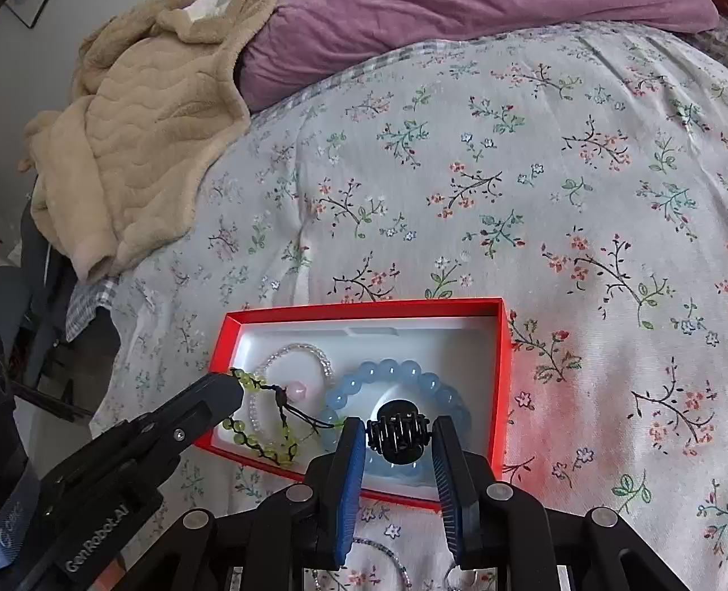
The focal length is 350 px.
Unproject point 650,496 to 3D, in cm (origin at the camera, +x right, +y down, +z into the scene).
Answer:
(13.5, 9.2, 10.2)

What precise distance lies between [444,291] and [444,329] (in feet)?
0.184

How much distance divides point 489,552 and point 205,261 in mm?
420

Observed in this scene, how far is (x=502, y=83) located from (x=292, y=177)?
0.219 m

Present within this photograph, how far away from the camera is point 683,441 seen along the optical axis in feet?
0.347

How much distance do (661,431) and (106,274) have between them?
2.911 ft

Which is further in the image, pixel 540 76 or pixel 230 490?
pixel 540 76

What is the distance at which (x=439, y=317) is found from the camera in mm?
169

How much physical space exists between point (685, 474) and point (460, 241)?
201 mm

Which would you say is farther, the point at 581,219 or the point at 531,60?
the point at 531,60

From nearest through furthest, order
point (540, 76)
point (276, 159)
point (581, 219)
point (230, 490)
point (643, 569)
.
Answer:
point (643, 569), point (581, 219), point (230, 490), point (540, 76), point (276, 159)

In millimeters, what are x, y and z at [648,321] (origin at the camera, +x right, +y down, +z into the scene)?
(156, 9, 145)

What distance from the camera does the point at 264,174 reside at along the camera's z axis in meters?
0.362

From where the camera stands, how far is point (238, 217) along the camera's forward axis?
0.363 m

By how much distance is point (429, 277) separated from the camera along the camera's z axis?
0.749ft

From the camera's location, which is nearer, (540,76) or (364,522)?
(364,522)

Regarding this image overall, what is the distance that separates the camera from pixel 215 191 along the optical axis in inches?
16.36

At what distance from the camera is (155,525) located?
241 millimetres

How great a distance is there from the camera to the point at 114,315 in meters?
0.601

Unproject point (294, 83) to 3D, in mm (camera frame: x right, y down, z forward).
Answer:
(-119, -346, 483)

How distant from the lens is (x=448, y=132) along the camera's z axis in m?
0.265

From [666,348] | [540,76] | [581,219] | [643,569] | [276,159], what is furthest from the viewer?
[276,159]

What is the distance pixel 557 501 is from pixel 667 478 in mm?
61
